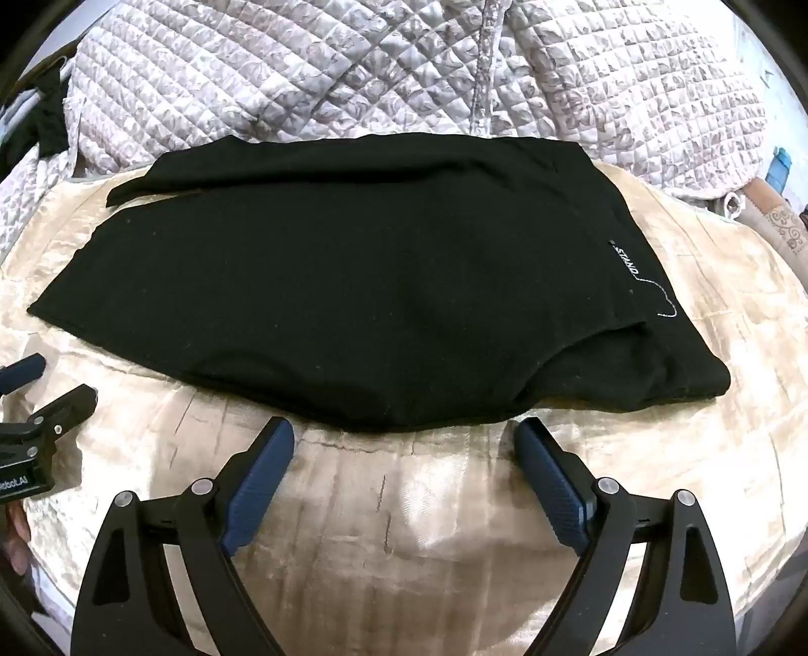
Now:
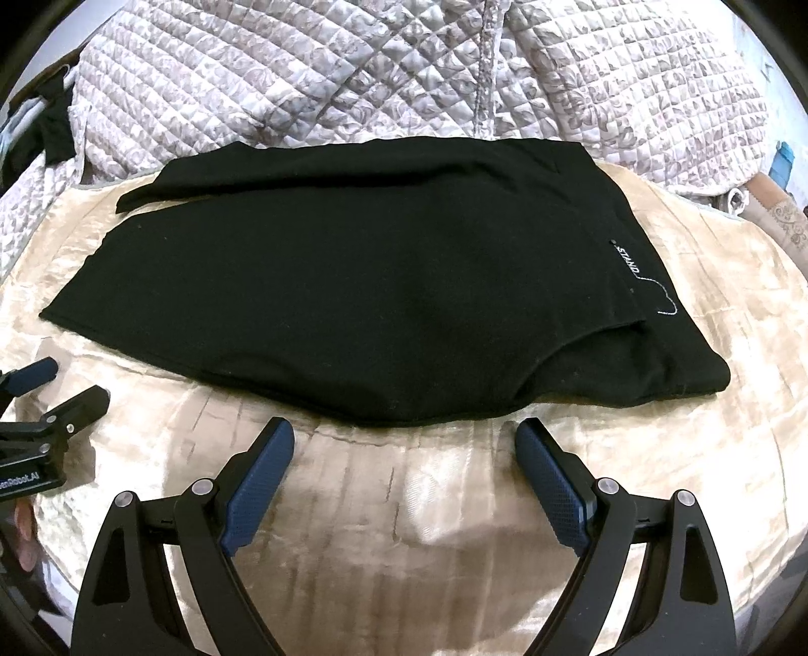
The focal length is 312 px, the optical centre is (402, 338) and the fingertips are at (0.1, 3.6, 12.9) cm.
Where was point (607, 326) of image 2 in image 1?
[608, 328]
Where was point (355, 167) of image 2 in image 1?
[349, 163]
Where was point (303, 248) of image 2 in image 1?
[293, 245]
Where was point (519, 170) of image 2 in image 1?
[516, 169]
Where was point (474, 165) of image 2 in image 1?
[471, 163]
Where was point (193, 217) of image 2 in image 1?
[185, 211]
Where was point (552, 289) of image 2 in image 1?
[550, 290]
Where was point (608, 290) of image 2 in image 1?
[608, 291]
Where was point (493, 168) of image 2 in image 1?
[490, 166]
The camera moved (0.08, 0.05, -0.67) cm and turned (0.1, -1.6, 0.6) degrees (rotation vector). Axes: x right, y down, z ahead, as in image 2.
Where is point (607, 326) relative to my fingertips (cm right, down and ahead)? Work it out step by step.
Match in image 1: (608, 328)
Lens distortion: noticeable, but triangulation still works here
Corrected for the turn = (608, 328) rotated by (-0.1, 1.6, -0.6) degrees = (621, 326)
Shift in x = 621 - 607 = 14 px
Pixels from centre = 621 - 402 = 219 px
Depth = (focal length × move right - pixels from centre × move ahead) / shift = (312 × 0.08 - 219 × (-0.67)) / 14 = (24.96 - (-146.73)) / 14 = 171.69 / 14 = 12.3 cm
Right of the camera ≈ 9.6 cm
Down from the camera ≈ -0.6 cm
Offset = (right, down, depth) - fingertips = (9.6, -0.6, 12.3) - (0.1, 3.6, 12.9) = (9.5, -4.2, -0.6) cm
Between the fingers? no
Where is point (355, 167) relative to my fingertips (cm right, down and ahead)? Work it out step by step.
Match in image 1: (349, 163)
Lens distortion: too large to triangulate
Depth by eye ≈ 22.5 cm
Right of the camera ≈ -3.8 cm
Down from the camera ≈ -14.0 cm
Offset = (right, down, depth) - fingertips = (-3.8, -14.0, 22.5) - (0.1, 3.6, 12.9) = (-3.9, -17.6, 9.6) cm
Between the fingers? no
